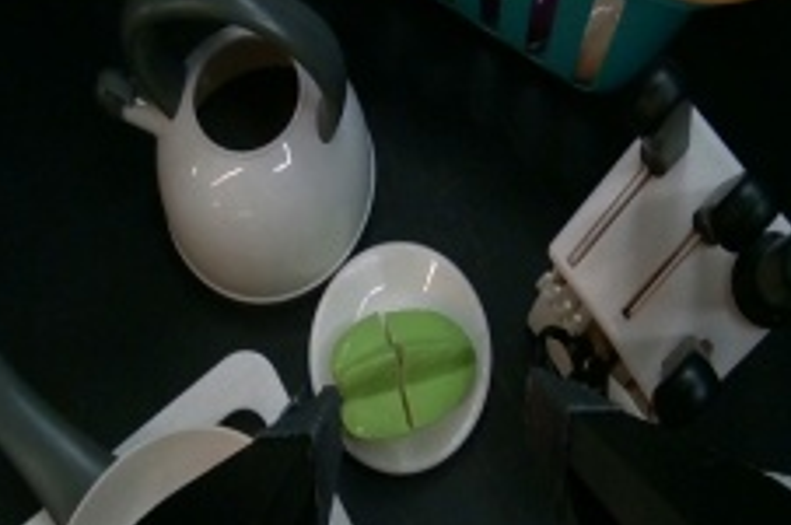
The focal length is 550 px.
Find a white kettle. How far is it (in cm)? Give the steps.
Location: (267, 159)
Opposite edges: (158, 164), (345, 69)
Size in the image = √((345 - 158)² + (164 - 69)²) = 210 px
Actual size ≈ 10.4 cm
Distance from the camera = focal length × actual size / size in the image = 550 × 10.4 / 210 = 27.2 cm
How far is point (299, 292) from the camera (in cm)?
30.2
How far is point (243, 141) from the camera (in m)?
0.33
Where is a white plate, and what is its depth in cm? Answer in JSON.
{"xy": [390, 274], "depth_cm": 30.7}
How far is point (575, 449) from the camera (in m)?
0.12
